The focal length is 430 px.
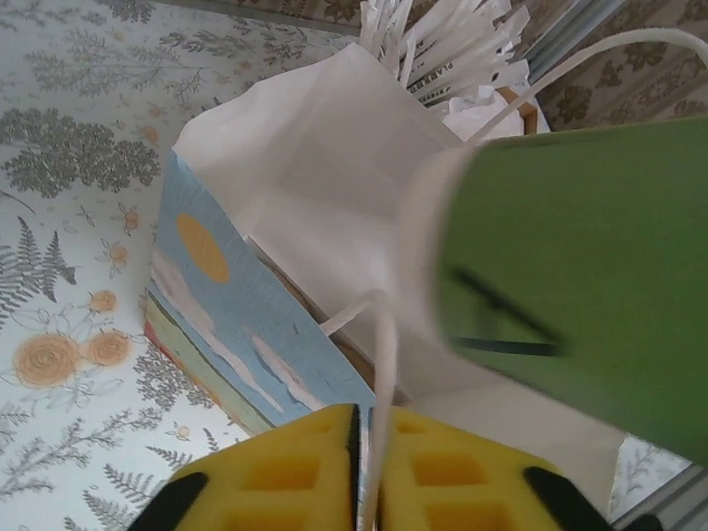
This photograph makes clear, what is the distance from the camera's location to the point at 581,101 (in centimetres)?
78.1

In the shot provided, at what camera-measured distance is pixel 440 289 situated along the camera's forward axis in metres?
0.106

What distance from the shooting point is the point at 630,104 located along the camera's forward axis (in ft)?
2.324

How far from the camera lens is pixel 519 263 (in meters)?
0.092

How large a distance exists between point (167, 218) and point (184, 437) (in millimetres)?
246

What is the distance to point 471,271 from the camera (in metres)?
0.100

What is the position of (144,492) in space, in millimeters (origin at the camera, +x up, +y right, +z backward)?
(-172, -162, -323)

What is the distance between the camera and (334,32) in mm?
608

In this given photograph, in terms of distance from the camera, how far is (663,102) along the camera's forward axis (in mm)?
666

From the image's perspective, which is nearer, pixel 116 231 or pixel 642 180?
pixel 642 180

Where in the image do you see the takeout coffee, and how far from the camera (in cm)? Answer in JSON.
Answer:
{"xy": [575, 243], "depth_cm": 8.5}

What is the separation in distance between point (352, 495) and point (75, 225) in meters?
0.396

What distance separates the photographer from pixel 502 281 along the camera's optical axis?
0.095 meters

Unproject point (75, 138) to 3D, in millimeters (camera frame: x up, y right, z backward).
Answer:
(117, -259, -392)

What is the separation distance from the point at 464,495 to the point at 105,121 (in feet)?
1.536

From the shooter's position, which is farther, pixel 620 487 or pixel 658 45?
pixel 658 45

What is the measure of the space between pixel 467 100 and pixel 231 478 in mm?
329

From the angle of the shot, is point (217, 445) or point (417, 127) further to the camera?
point (217, 445)
